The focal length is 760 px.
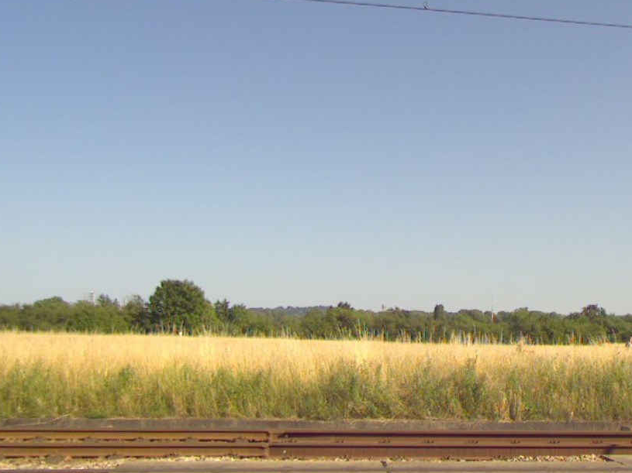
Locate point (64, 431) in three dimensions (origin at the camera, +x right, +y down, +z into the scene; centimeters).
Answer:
(-328, 249, 1035)

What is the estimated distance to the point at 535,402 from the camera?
12.0 m

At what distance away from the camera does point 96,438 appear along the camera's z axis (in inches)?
361

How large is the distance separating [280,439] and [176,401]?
3157mm

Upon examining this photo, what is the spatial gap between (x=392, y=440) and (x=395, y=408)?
2.51 meters

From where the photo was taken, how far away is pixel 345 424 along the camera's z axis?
10.7 meters

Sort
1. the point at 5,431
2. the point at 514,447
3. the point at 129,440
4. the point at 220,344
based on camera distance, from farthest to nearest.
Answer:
the point at 220,344 > the point at 5,431 > the point at 129,440 > the point at 514,447

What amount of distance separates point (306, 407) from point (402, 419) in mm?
1500

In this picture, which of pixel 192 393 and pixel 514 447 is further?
pixel 192 393

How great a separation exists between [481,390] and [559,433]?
2718mm

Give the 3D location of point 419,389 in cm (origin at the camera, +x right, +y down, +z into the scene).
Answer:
(167, 235, 1199)

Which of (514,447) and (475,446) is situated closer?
(514,447)

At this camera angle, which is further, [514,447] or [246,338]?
[246,338]

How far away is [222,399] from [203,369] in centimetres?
90

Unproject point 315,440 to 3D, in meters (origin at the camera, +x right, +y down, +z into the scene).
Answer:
(0.00, 2.38, 9.20)

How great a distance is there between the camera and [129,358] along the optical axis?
12339 mm

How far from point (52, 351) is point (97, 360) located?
26.7 inches

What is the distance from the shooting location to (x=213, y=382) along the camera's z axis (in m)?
12.2

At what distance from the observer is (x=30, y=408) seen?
1153 centimetres

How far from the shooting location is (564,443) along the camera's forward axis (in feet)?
30.3

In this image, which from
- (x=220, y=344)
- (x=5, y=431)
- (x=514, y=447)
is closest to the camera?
(x=514, y=447)

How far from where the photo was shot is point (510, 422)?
1068 cm

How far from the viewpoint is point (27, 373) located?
12003 millimetres
